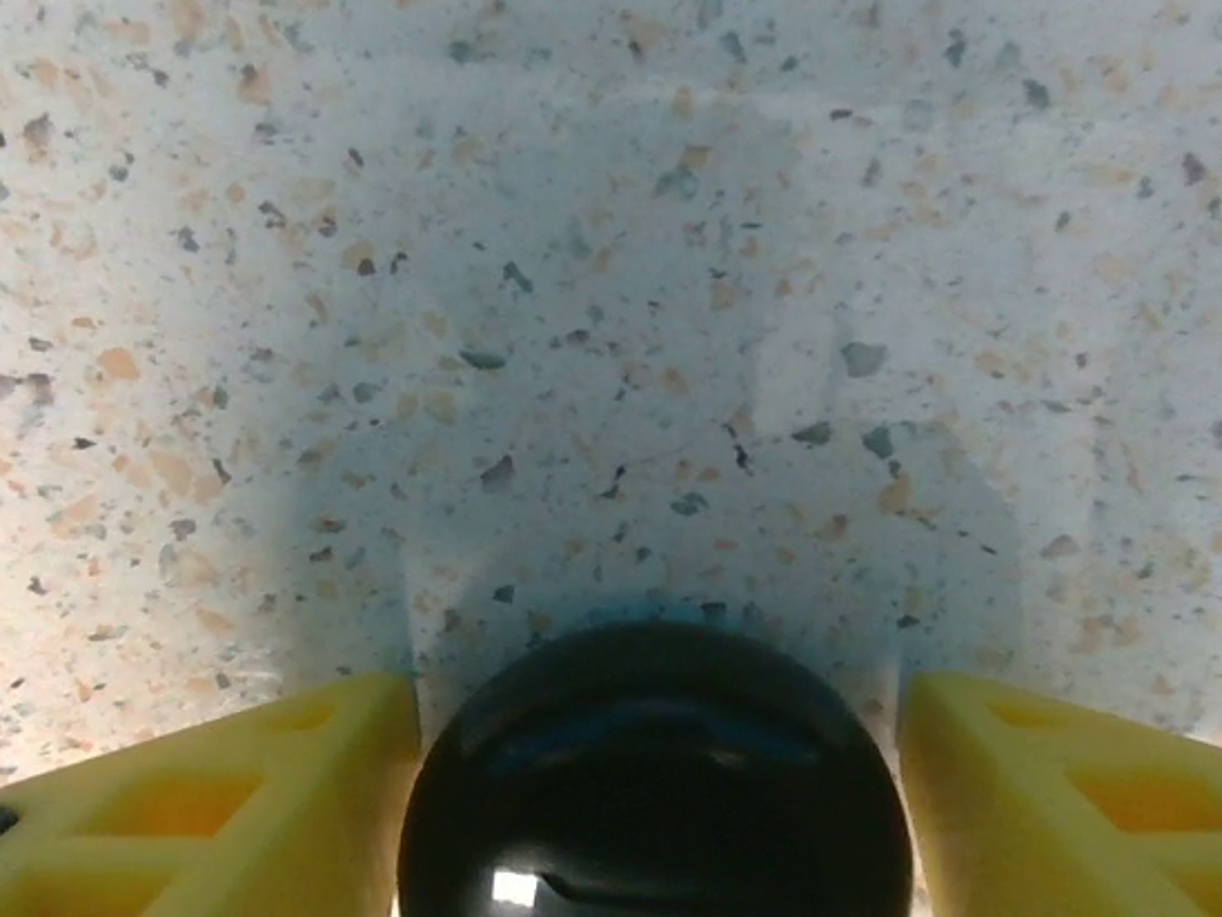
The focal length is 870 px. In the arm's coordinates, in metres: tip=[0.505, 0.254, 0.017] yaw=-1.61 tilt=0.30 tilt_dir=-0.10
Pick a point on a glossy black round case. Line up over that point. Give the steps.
Glossy black round case: pixel (655, 773)
Spot straight below the gripper: (657, 715)
Offset right in the image ≈ 0.000 m
Offset up in the image ≈ 0.004 m
Image right, in the arm's axes = (cos(yaw), sin(yaw)) = (cos(-1.61), sin(-1.61)) = (-0.039, -0.999)
Image up, in the arm's axes = (-sin(yaw), cos(yaw)) = (0.999, -0.039)
Move = offset right × image right + offset up × image up = 0.000 × (-0.039, -0.999) + 0.004 × (0.999, -0.039) = (0.004, 0.000) m
Goal = tip + move = (0.505, 0.254) + (0.004, 0.000) = (0.509, 0.254) m
Distance to move = √(0.004² + 0.000²) = 0.004 m
Lined up to begin with (within 0.02 m)? 0.004 < 0.02, so yes
